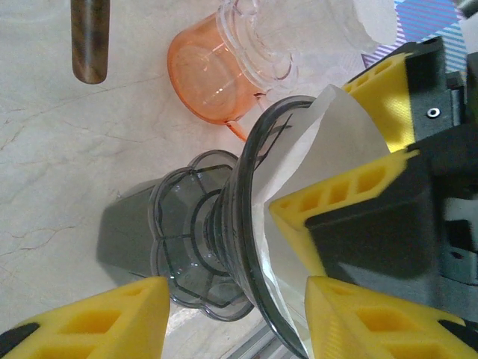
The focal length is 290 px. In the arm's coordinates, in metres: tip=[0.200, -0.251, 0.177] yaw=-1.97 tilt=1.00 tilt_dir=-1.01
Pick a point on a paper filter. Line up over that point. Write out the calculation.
Paper filter: at (321, 149)
Going straight down, the gripper lands at: (237, 291)
Offset right in the picture ~ 0.028 m
Offset up in the picture ~ 0.051 m
Picture right, in the arm's axes = (cos(yaw), sin(yaw)) = (cos(-1.97), sin(-1.97)) = (-0.389, -0.921)
Picture up, in the arm's axes = (-sin(yaw), cos(yaw)) = (0.921, -0.389)
Move = offset right * picture right + offset up * picture up = 0.028 * (-0.389, -0.921) + 0.051 * (0.921, -0.389) = (0.036, -0.046) m
Target = tip + move = (0.200, -0.251) + (0.036, -0.046) = (0.236, -0.297) m
Length of the move = sqrt(0.036**2 + (-0.046)**2) = 0.058 m
Lined up before the move (within 0.02 m)? 0.058 >= 0.02, so no
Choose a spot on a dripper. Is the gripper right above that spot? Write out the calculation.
Dripper: at (190, 255)
Going straight down, the gripper lands at: (237, 291)
Offset right in the picture ~ 0.021 m, after correcting for the viewing angle (in raw pixels, the point is left of the landing spot)
Offset up in the picture ~ 0.015 m
Picture right, in the arm's axes = (cos(yaw), sin(yaw)) = (cos(-1.97), sin(-1.97)) = (-0.389, -0.921)
Picture up, in the arm's axes = (-sin(yaw), cos(yaw)) = (0.921, -0.389)
Move = offset right * picture right + offset up * picture up = 0.021 * (-0.389, -0.921) + 0.015 * (0.921, -0.389) = (0.006, -0.025) m
Target = tip + move = (0.200, -0.251) + (0.006, -0.025) = (0.206, -0.276) m
Length of the move = sqrt(0.006**2 + (-0.025)**2) = 0.026 m
Lined up (within 0.02 m)? 0.026 >= 0.02, so no
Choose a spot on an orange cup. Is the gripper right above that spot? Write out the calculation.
Orange cup: at (210, 83)
Going straight down, the gripper lands at: (237, 291)
Offset right in the picture ~ 0.081 m, after correcting for the viewing angle (in raw pixels, the point is left of the landing spot)
Offset up in the picture ~ 0.187 m
Picture right, in the arm's axes = (cos(yaw), sin(yaw)) = (cos(-1.97), sin(-1.97)) = (-0.389, -0.921)
Picture up, in the arm's axes = (-sin(yaw), cos(yaw)) = (0.921, -0.389)
Move = offset right * picture right + offset up * picture up = 0.081 * (-0.389, -0.921) + 0.187 * (0.921, -0.389) = (0.141, -0.147) m
Target = tip + move = (0.200, -0.251) + (0.141, -0.147) = (0.341, -0.398) m
Length of the move = sqrt(0.141**2 + (-0.147)**2) = 0.204 m
Lined up (within 0.02 m)? 0.204 >= 0.02, so no
